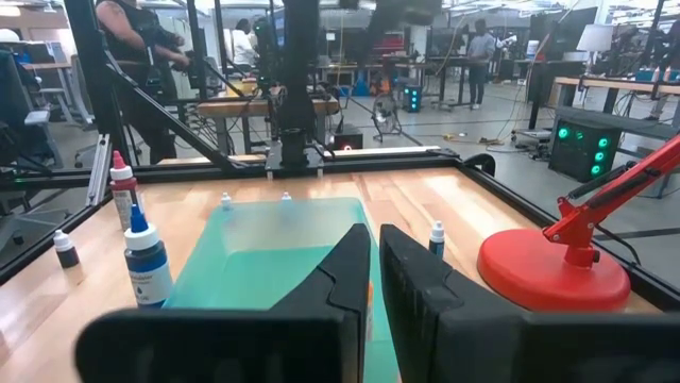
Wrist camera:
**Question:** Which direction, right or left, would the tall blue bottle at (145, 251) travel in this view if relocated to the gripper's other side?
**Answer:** right

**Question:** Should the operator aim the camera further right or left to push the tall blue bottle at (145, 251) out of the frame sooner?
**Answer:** right

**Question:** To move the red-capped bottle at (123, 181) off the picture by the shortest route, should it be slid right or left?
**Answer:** left

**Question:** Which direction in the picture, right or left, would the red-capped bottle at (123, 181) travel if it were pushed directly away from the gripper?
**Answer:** left

